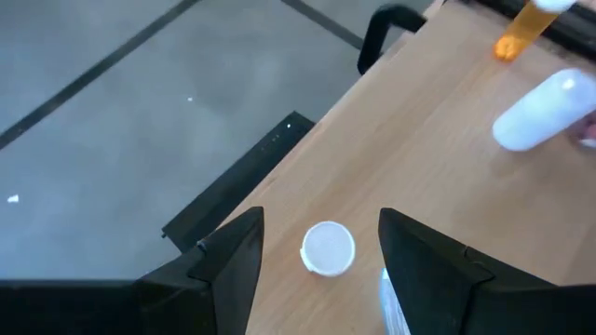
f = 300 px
From the camera's view, if a tape measure were pulled out from the gripper to reach the small white bottle at 560,101, which way would it extend, right or left? right
If this photo were turned upside down, would the small white bottle at 560,101 show up to the left or right of the white cap at 328,251? left
